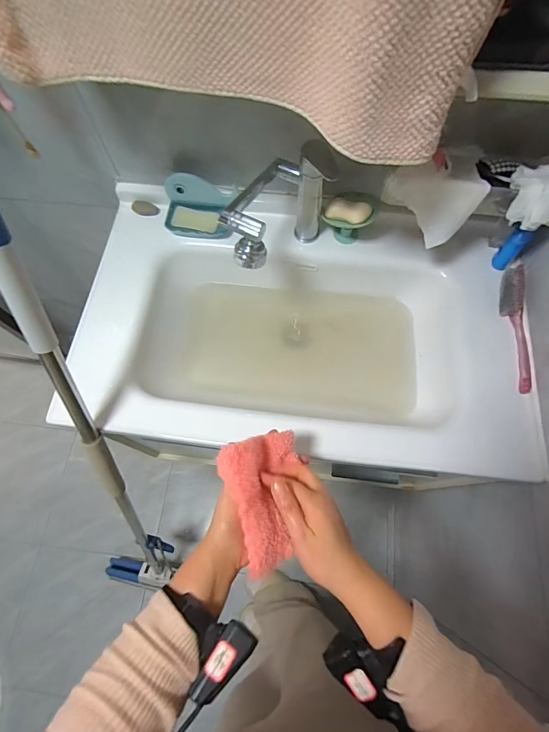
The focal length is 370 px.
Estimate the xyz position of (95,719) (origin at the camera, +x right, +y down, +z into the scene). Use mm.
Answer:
(-142, 281, 290)

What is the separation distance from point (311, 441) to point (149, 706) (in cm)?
36.2

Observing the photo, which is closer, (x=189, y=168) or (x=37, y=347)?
(x=37, y=347)

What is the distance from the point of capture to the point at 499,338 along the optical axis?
2.097ft

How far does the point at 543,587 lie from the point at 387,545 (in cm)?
74.4

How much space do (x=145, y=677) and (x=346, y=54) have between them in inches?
22.56

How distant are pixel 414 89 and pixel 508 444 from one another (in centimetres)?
52.7

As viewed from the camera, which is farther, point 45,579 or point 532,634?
point 45,579

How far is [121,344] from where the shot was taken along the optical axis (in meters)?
0.724

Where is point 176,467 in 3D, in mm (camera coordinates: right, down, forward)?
(-364, 376, 1359)

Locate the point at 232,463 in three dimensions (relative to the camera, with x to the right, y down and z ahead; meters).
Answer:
(-0.047, 0.107, 0.402)

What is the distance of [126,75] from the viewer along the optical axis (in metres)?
0.421

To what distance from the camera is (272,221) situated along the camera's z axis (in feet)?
2.404

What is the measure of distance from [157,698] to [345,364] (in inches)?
23.54

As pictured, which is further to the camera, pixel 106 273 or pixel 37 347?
pixel 106 273

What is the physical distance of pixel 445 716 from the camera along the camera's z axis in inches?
11.84

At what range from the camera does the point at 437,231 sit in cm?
57.4

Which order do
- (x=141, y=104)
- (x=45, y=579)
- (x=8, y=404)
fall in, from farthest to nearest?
(x=8, y=404) → (x=45, y=579) → (x=141, y=104)

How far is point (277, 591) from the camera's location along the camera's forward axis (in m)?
1.130

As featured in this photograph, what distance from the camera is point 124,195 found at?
749mm

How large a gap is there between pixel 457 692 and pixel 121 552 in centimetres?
130.0

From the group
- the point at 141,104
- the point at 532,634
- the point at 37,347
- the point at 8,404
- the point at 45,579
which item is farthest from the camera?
the point at 8,404

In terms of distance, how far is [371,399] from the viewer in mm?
749
